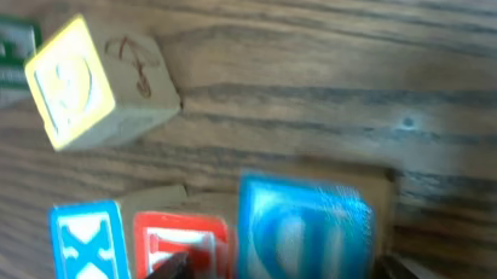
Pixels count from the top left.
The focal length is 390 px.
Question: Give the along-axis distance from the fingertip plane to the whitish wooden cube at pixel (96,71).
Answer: Roughly 37 mm ahead of the tips.

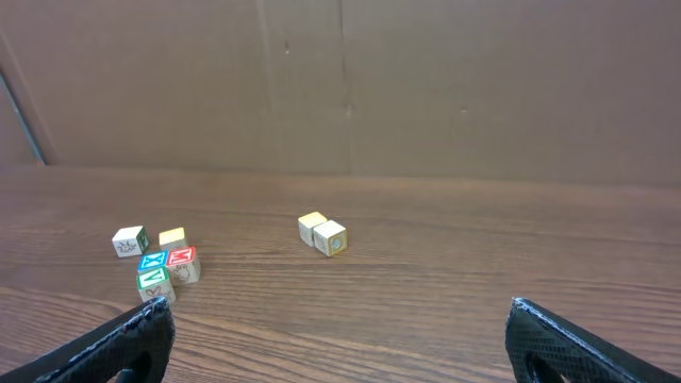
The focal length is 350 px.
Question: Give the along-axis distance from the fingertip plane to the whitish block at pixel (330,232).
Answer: Roughly 291 mm ahead of the tips.

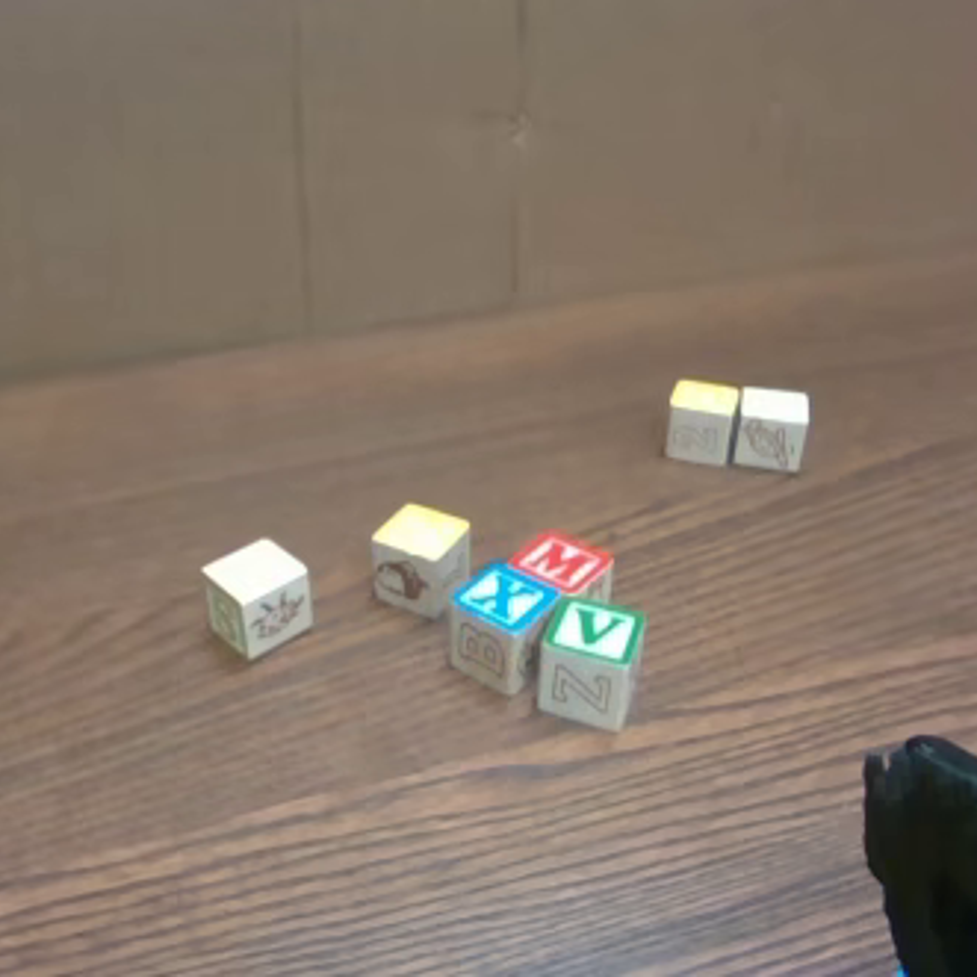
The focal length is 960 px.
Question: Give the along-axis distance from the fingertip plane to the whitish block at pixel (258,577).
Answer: Roughly 233 mm ahead of the tips.

